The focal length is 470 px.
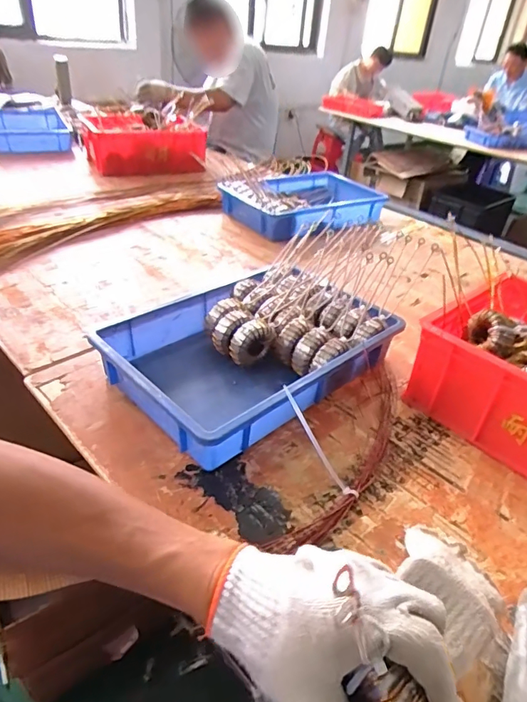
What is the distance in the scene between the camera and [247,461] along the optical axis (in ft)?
2.034

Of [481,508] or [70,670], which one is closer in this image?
[481,508]

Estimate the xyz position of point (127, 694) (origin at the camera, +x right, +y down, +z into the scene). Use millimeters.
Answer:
(-304, 766, 1044)

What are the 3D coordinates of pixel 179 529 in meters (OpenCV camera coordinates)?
(-0.060, 0.128, 0.335)

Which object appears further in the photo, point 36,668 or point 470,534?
point 36,668

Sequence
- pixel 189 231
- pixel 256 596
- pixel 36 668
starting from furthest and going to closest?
pixel 189 231 → pixel 36 668 → pixel 256 596

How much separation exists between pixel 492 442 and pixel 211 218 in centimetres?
99.5

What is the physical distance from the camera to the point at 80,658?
3.127 feet

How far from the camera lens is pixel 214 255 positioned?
115.7cm

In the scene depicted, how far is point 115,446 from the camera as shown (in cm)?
62.4

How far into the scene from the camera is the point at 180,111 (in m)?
1.804

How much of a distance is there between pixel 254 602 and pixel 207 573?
0.037 m

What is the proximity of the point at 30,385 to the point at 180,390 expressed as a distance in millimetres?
224

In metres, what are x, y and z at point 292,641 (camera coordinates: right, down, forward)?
(0.017, 0.168, 0.271)

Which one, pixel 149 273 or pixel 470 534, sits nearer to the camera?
pixel 470 534

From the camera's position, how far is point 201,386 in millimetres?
741

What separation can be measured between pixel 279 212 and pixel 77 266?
0.526 meters

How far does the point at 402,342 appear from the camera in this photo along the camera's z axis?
886 mm

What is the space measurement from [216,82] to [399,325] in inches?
69.33

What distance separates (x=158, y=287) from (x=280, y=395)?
49.8cm

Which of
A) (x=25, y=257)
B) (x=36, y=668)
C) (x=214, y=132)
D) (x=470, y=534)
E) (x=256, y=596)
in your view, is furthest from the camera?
(x=214, y=132)

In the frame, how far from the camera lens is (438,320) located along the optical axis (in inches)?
27.12

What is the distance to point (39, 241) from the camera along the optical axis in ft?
3.594
